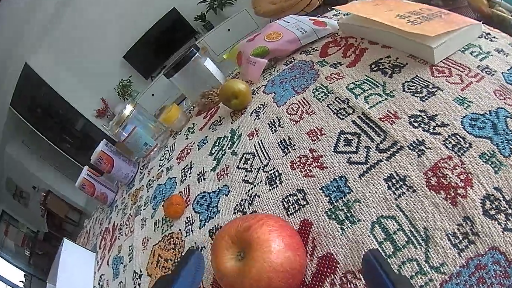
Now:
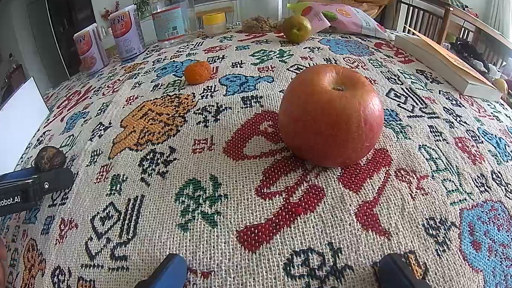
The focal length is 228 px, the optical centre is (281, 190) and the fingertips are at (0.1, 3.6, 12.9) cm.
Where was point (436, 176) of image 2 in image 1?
[392, 262]
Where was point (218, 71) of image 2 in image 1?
[190, 192]
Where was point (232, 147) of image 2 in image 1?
out of view
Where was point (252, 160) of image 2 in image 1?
out of view
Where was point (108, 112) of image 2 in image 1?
[135, 258]
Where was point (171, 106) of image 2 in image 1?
[170, 249]
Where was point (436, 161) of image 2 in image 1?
[395, 237]
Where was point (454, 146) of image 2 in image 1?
[424, 189]
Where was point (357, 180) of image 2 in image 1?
out of view
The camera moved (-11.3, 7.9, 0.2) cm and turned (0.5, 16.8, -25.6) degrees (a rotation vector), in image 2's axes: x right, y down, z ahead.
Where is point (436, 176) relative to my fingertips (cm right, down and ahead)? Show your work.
Match in image 1: (392, 262)
Lens distortion: too large to triangulate
Estimated depth ≈ 14.6 cm
Right of the camera ≈ 12.0 cm
Down from the camera ≈ -1.1 cm
From the fingertips = (right, down, depth) − fingertips = (12.0, -1.1, 14.6) − (0.1, 3.6, 12.9) = (11.9, -4.7, 1.7) cm
Is that point where the fingertips would close? no
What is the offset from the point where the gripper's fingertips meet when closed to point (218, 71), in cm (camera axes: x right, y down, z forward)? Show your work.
Match in image 1: (190, 192)
Lens distortion: large, but it has little effect on this depth
Without the rotation = (190, 192) rotated by (-0.5, -16.8, 25.6) degrees = (112, 131)
Shift in x = 112 − 218 = -106 px
Pixels from centre = 112 − 281 = -169 px
Depth = (focal length × move right − pixels from centre × move ahead) ÷ shift = (228 × (-11.3) − (-169) × 0.2) ÷ (-106) = (-2576.4 − (-33.8)) ÷ (-106) = -2542.6 ÷ (-106) = 24.0 cm
Right of the camera ≈ -7.6 cm
Down from the camera ≈ -14.3 cm
From the fingertips = (right, down, depth) − fingertips = (-7.6, -14.3, 24.0) − (0.1, 3.6, 12.9) = (-7.7, -17.9, 11.1) cm
Is that point where the fingertips would close? no
